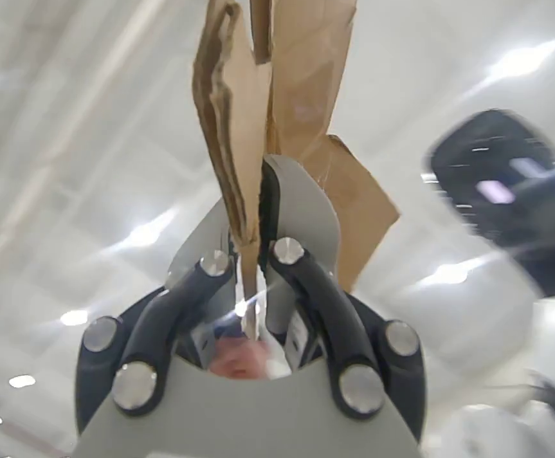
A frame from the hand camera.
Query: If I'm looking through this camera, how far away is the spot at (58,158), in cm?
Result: Approx. 325.3 cm.
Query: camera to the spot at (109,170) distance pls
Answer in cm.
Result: Approx. 354.3 cm.
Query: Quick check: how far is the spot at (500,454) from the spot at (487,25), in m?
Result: Approx. 4.169 m.
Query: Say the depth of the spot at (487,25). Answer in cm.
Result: Approx. 312.3 cm.
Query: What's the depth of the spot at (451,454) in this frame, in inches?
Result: Approx. 15.2 in.
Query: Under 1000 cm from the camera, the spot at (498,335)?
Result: Yes.
